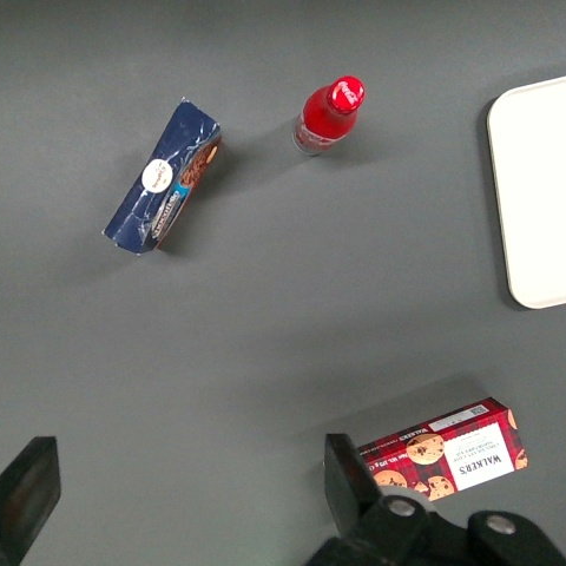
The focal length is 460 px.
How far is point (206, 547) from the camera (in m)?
0.636
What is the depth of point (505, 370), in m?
0.583
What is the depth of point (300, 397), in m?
0.597
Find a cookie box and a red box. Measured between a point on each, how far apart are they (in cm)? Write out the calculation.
Cookie box: pixel (163, 177), depth ≈ 45.4 cm
Red box: pixel (449, 449), depth ≈ 54.1 cm
Difference across the image ≈ 44.7 cm
Depth difference = 54.1 − 45.4 = 8.7 cm
Distance = √(difference across the image² + depth difference²) = √(44.7² + 8.7²) = 45.5 cm
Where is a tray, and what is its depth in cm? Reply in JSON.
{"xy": [547, 190], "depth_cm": 54.0}
